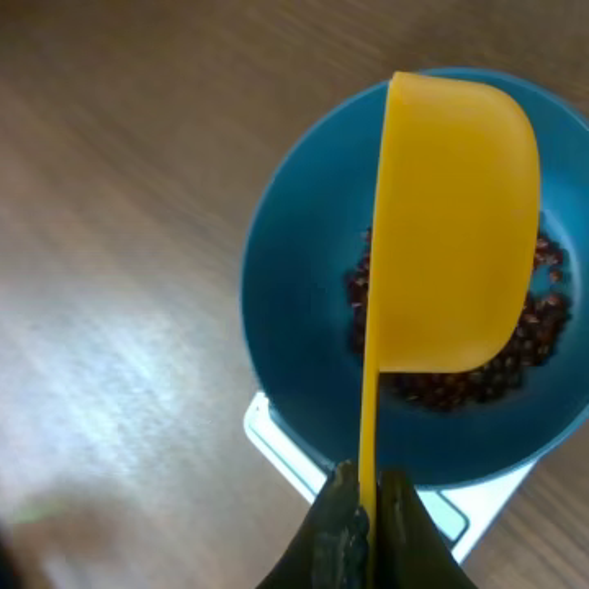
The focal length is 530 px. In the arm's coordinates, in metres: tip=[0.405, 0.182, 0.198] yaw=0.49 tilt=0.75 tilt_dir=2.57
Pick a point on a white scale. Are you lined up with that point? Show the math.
White scale: pixel (465, 508)
Going straight down, the gripper lands at: (508, 444)
Error right in the image ~ -0.035 m
Error up in the image ~ -0.037 m
Image right, in the arm's axes = (cos(yaw), sin(yaw)) = (cos(0.49), sin(0.49)) = (0.882, 0.471)
Image up, in the arm's axes = (-sin(yaw), cos(yaw)) = (-0.471, 0.882)
Move = error right * image right + error up * image up = -0.035 * (0.882, 0.471) + (-0.037) * (-0.471, 0.882) = (-0.013, -0.049) m
Target = tip + move = (0.405, 0.182) + (-0.013, -0.049) = (0.392, 0.133) m
Distance to move = sqrt((-0.013)**2 + (-0.049)**2) = 0.051 m
Lined up (within 0.02 m)? 0.051 >= 0.02, so no
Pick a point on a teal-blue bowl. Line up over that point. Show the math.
Teal-blue bowl: pixel (462, 447)
Going straight down, the gripper lands at: (508, 444)
Error right in the image ~ -0.024 m
Error up in the image ~ -0.004 m
Image right, in the arm's axes = (cos(yaw), sin(yaw)) = (cos(0.49), sin(0.49)) = (0.882, 0.471)
Image up, in the arm's axes = (-sin(yaw), cos(yaw)) = (-0.471, 0.882)
Move = error right * image right + error up * image up = -0.024 * (0.882, 0.471) + (-0.004) * (-0.471, 0.882) = (-0.019, -0.015) m
Target = tip + move = (0.405, 0.182) + (-0.019, -0.015) = (0.386, 0.167) m
Distance to move = sqrt((-0.019)**2 + (-0.015)**2) = 0.024 m
Lined up before moving (within 0.02 m)? 0.024 >= 0.02, so no
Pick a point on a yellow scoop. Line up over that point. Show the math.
Yellow scoop: pixel (457, 185)
Going straight down, the gripper lands at: (508, 444)
Error right in the image ~ 0.016 m (measured in the arm's xy plane; from this camera angle, the point appears left of the landing spot)
Error up in the image ~ 0.055 m
Image right, in the arm's axes = (cos(yaw), sin(yaw)) = (cos(0.49), sin(0.49)) = (0.882, 0.471)
Image up, in the arm's axes = (-sin(yaw), cos(yaw)) = (-0.471, 0.882)
Move = error right * image right + error up * image up = 0.016 * (0.882, 0.471) + 0.055 * (-0.471, 0.882) = (-0.012, 0.056) m
Target = tip + move = (0.405, 0.182) + (-0.012, 0.056) = (0.393, 0.238) m
Distance to move = sqrt((-0.012)**2 + 0.056**2) = 0.057 m
Lined up before moving (within 0.02 m)? 0.057 >= 0.02, so no
